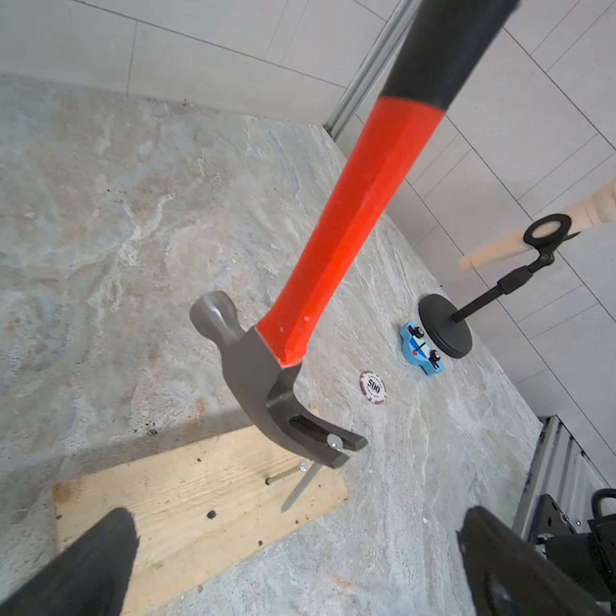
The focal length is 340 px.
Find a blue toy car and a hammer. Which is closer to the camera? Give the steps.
Blue toy car: pixel (421, 349), depth: about 48.1 cm
Hammer: pixel (247, 384), depth: about 15.6 cm
Comparison: 15.6 < 48.1
Closer to the camera: hammer
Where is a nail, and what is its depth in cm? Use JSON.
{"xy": [304, 482], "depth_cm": 24.4}
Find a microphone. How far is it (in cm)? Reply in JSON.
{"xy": [601, 208], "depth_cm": 41.4}
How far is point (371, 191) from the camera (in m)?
0.10
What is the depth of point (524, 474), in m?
0.50
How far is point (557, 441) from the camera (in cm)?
60.4
